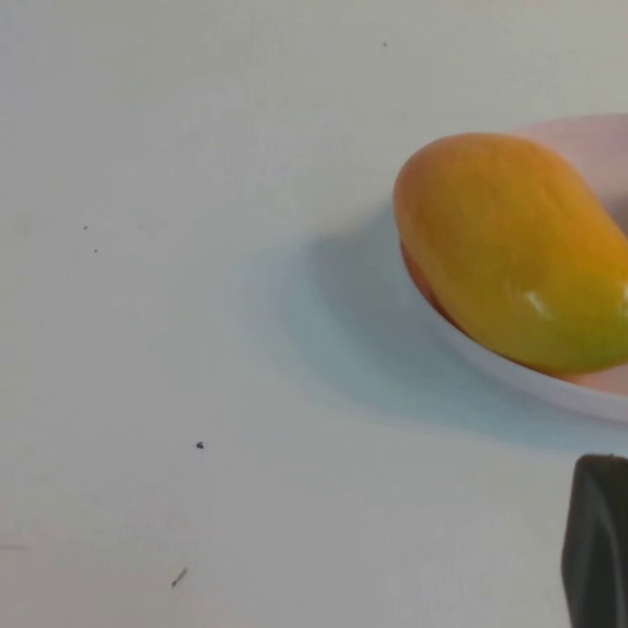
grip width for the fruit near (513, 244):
0.06 metres.
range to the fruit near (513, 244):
0.27 metres.
